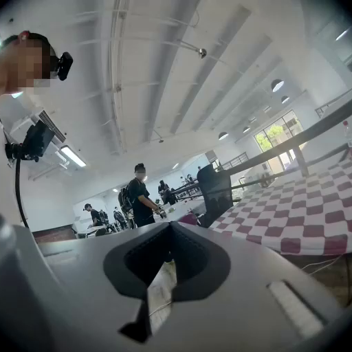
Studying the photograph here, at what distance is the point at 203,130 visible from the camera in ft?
18.569

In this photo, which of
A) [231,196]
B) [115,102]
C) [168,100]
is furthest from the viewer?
[168,100]

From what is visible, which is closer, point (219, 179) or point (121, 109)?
point (219, 179)

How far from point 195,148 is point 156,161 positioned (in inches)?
83.77

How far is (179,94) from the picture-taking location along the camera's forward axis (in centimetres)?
302.6

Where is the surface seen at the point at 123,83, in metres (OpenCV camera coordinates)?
(-1.227, -2.191, 1.789)

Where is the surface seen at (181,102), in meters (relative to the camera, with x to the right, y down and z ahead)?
(0.213, -2.754, 3.430)

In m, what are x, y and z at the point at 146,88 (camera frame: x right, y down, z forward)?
(-0.789, -2.403, 2.298)

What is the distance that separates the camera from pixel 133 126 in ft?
11.021

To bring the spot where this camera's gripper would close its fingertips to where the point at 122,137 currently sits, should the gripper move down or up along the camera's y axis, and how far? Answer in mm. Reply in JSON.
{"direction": "up", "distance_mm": 1436}

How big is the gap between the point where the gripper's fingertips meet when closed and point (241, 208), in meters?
0.833

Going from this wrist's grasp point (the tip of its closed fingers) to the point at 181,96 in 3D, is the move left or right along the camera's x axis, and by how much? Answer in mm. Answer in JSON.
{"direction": "right", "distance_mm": 214}

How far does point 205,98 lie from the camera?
3525 millimetres

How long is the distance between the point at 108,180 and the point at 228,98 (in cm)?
639.8

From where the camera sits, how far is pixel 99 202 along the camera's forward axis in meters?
4.165

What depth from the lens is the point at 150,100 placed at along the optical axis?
107.98 inches

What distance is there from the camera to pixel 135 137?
3.986m

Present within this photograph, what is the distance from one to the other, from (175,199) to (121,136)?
110.28 inches

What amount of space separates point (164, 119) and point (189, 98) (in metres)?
1.270

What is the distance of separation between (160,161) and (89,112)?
3.274 metres

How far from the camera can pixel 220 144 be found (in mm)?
5804

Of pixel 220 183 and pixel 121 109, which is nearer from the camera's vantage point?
pixel 220 183

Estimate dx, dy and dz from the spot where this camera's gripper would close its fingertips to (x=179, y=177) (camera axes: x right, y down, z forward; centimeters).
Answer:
(20.5, 0.2, 517.2)

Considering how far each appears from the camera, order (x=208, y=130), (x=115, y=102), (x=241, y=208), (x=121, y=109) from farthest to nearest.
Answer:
(x=208, y=130)
(x=121, y=109)
(x=115, y=102)
(x=241, y=208)

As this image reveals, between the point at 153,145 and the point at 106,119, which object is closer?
the point at 106,119

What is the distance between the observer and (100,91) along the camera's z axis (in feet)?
5.265

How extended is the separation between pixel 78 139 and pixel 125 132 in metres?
1.598
